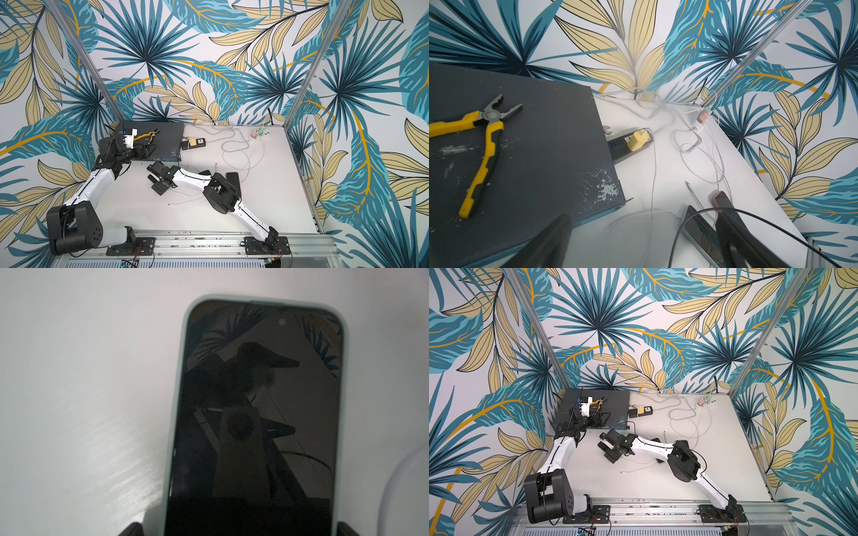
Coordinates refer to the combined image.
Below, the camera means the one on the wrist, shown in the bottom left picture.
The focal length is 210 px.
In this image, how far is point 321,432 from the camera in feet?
0.294

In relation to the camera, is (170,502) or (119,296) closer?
(170,502)

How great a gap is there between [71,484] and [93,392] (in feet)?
0.138

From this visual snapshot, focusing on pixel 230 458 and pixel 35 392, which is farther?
pixel 35 392

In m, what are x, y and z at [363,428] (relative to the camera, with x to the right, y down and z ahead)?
(0.072, 0.012, 0.095)

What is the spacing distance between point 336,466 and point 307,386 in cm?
3.6

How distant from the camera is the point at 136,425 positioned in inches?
4.21

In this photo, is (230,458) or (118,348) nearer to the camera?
(230,458)

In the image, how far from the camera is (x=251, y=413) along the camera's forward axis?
0.094m

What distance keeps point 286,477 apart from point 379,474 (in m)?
0.046

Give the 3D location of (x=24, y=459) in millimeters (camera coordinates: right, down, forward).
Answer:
(-90, 26, 111)

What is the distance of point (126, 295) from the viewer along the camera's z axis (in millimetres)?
116

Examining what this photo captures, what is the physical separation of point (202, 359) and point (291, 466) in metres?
0.060

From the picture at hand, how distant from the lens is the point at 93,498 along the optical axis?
10.5 centimetres

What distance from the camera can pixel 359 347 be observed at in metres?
0.100

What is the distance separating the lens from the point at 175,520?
9.1cm

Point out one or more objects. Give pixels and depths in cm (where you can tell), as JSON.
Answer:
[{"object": "table", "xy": [37, 357], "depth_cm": 11.7}, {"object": "phone", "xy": [254, 423]}]

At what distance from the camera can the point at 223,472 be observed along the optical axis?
0.092 metres
